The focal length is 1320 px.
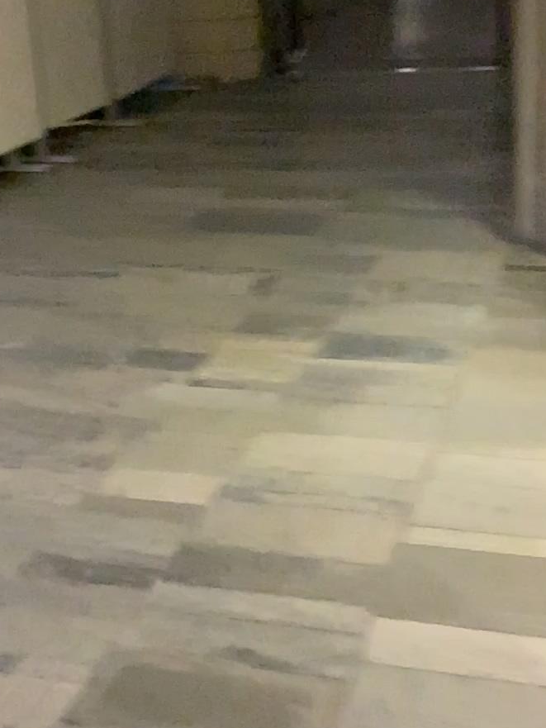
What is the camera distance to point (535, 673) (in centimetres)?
235

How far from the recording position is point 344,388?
365 cm

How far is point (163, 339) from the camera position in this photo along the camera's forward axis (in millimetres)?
4126

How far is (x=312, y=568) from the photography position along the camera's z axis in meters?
2.73

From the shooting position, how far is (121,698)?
2334mm

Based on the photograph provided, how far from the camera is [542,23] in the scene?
444 cm

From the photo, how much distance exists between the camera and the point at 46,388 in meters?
3.80

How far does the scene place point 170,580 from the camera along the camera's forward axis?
271 cm
